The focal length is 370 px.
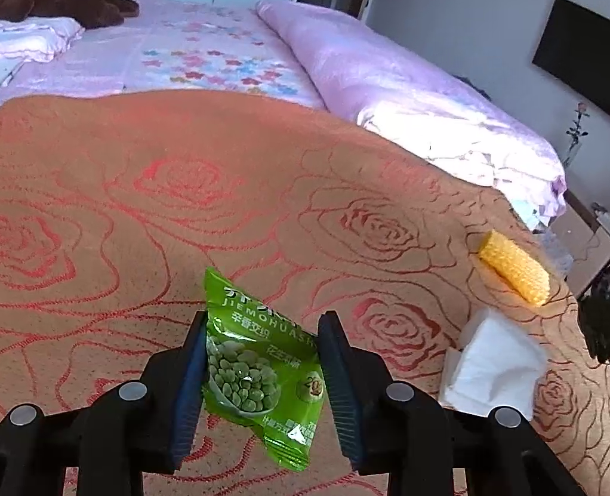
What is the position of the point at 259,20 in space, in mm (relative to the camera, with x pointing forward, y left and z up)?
(1668, 212, 1197)

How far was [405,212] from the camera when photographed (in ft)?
1.04

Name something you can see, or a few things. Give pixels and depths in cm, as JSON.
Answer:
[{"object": "green snack packet", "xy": [258, 374], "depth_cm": 10.5}, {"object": "orange rose-patterned tablecloth", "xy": [55, 255], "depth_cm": 16.7}]

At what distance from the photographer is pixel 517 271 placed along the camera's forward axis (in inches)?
11.09

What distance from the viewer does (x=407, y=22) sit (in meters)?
3.09

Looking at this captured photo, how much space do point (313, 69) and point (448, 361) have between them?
0.88m

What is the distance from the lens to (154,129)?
11.46 inches

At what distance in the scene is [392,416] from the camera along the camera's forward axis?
0.07m

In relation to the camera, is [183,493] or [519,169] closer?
[183,493]

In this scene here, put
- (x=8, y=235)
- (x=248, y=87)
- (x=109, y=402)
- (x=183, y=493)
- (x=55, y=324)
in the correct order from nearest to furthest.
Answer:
(x=109, y=402)
(x=183, y=493)
(x=55, y=324)
(x=8, y=235)
(x=248, y=87)

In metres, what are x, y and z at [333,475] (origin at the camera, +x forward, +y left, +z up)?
(0.139, -0.015, -0.099)

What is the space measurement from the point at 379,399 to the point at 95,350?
0.420 feet

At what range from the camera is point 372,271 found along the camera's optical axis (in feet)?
0.80

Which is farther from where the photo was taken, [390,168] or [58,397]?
[390,168]

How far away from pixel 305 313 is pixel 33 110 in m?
0.30

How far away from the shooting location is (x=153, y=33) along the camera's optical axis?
1042 millimetres

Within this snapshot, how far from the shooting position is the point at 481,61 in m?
2.32

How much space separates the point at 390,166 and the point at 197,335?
326 millimetres
